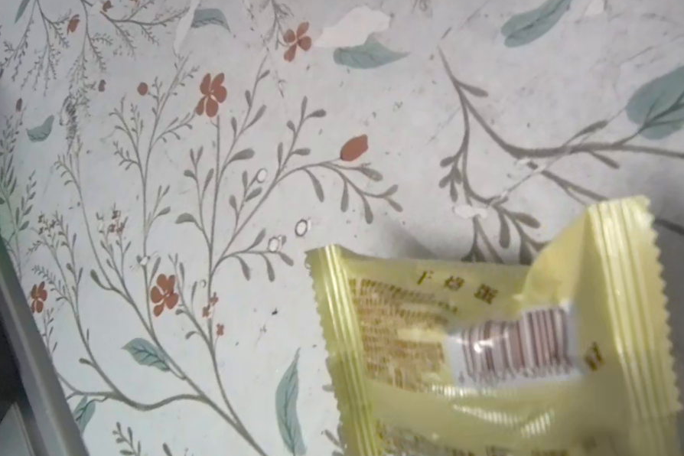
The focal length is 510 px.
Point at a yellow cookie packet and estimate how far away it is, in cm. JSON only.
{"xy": [491, 363], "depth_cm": 10.3}
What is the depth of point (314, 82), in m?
0.19
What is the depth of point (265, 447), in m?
0.16
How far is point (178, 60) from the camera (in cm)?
23.2
